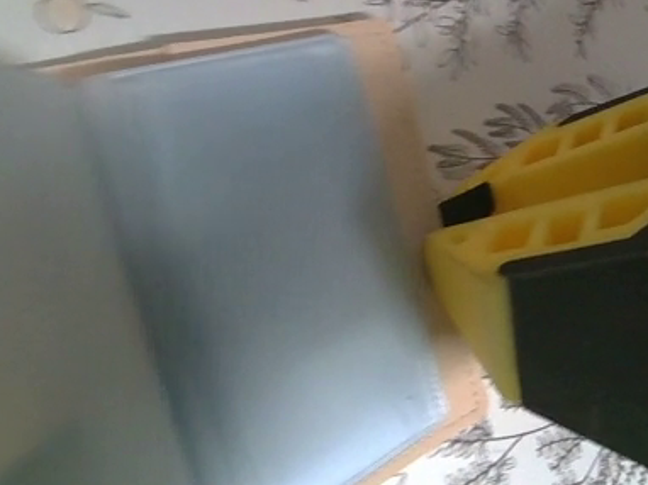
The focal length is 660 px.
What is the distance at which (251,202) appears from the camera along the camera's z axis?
13.7cm

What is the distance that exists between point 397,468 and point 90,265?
0.291ft

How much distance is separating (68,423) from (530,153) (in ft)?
0.386

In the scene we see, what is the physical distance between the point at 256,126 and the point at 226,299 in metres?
0.036

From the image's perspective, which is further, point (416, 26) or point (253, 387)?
point (416, 26)

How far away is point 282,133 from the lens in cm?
14.1

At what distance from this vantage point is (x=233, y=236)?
5.27 inches

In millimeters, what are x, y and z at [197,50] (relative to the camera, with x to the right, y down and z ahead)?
(-26, -40, 138)

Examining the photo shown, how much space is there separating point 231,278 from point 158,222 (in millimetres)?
18

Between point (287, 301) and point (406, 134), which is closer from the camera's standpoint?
point (287, 301)

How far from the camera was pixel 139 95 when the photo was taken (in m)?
0.126

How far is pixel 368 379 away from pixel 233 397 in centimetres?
3.3

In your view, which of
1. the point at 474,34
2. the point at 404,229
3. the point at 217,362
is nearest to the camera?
the point at 217,362

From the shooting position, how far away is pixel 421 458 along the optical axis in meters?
0.166

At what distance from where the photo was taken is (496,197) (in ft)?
0.521

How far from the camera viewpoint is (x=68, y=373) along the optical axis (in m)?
0.101

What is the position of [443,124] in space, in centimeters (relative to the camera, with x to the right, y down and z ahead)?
(3.2, -3.2, 17.5)

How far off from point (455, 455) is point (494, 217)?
6.6cm

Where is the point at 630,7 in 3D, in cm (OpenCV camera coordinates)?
(10.7, -8.2, 22.0)

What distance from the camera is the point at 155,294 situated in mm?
127

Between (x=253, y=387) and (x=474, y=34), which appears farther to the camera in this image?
(x=474, y=34)

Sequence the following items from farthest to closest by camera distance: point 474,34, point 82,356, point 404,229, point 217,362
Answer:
1. point 474,34
2. point 404,229
3. point 217,362
4. point 82,356

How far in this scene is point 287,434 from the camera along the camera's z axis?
0.455 feet
